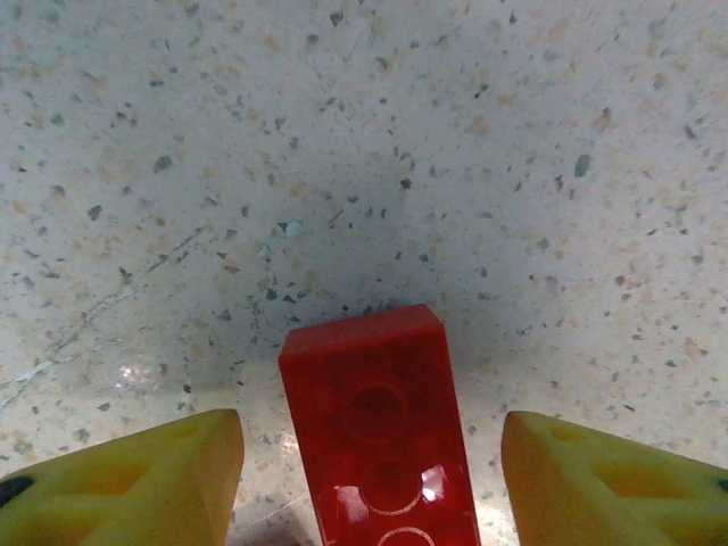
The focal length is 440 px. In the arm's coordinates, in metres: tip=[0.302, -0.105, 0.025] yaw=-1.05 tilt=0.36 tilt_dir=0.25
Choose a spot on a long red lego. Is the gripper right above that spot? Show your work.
Long red lego: at (367, 380)
Spot straight below the gripper: (369, 435)
Offset right in the image ≈ -0.001 m
Offset up in the image ≈ 0.014 m
Image right, in the arm's axes = (cos(yaw), sin(yaw)) = (cos(-1.05), sin(-1.05)) = (0.498, -0.867)
Image up, in the arm's axes = (-sin(yaw), cos(yaw)) = (0.867, 0.498)
Move = offset right × image right + offset up × image up = -0.001 × (0.498, -0.867) + 0.014 × (0.867, 0.498) = (0.012, 0.008) m
Target = tip + move = (0.302, -0.105) + (0.012, 0.008) = (0.314, -0.097) m
Distance to move = √(0.012² + 0.008²) = 0.014 m
Lined up (within 0.02 m)? 0.014 < 0.02, so yes
